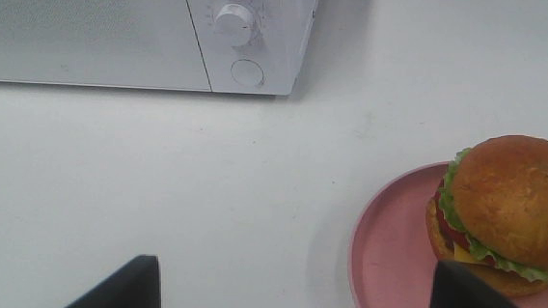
is the gripper right of the burger at (520, 211)
True or false?
False
What is the depth gap between the gripper fingertips and the round pink plate at (401, 281), along the approach direction only? (Unit: metres)
About 0.226 metres
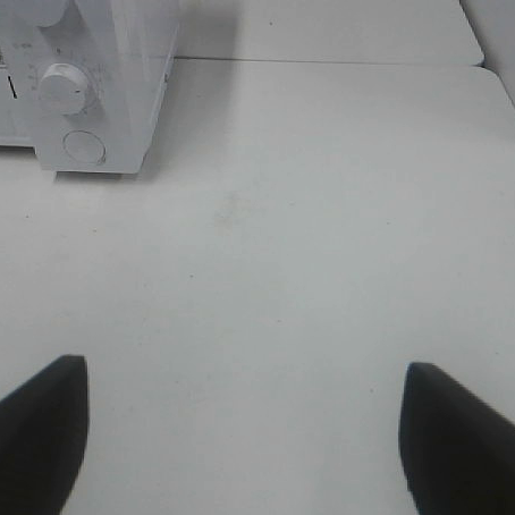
is the gripper right of the microwave at (93, 79)
True or false?
True
What is the depth gap between the gripper fingertips and the microwave at (93, 79), along the approach direction only? (Unit: metres)
About 0.377 metres
